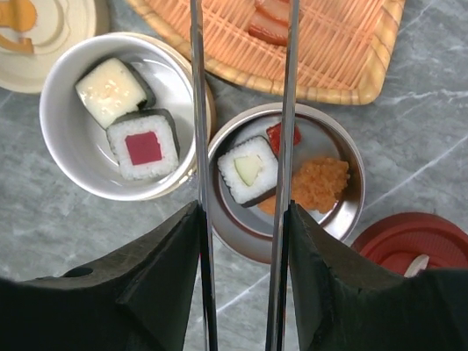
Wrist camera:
### Is the gripper more to the left than the food at 271,12 is? Reply YES or NO.
YES

### How far to the left or right of where the gripper is pointing is the wicker basket at 355,54?
right by 7 cm

### Ignoring left-right and up-down, how far ahead of the fingers along the gripper's axis is the wicker basket at 355,54?
13 cm

